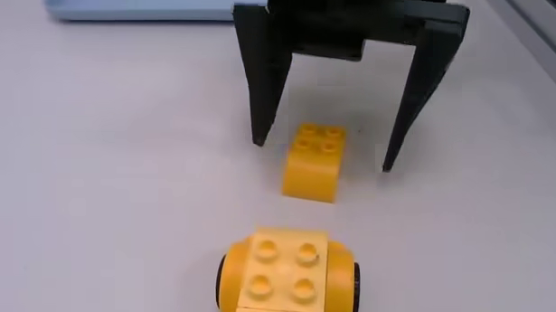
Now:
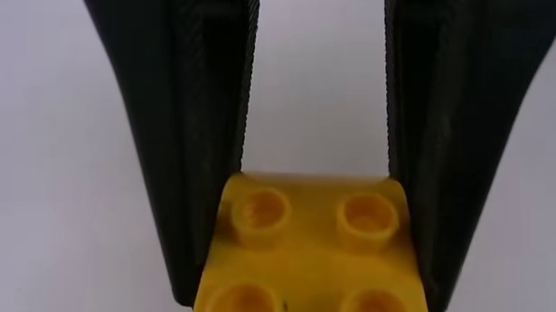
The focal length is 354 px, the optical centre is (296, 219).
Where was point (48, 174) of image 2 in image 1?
[86, 216]
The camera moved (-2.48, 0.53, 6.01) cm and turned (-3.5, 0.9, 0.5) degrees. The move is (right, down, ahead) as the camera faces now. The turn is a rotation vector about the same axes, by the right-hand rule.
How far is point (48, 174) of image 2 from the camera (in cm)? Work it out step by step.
Same point in image 1: (86, 216)
Lens distortion: small
With the camera's turn undone = (86, 216) rotated by (3.5, -0.9, -0.5) degrees = (78, 196)
Parallax in x = 78 − 48 = 30 px
Pixels from centre = 78 − 296 = -218 px
Depth = (focal length × move right − pixels from centre × move ahead) / parallax = (354 × (-2.48) − (-218) × 6.01) / 30 = (-877.92 − (-1310.18)) / 30 = 432.26 / 30 = 14.4 cm
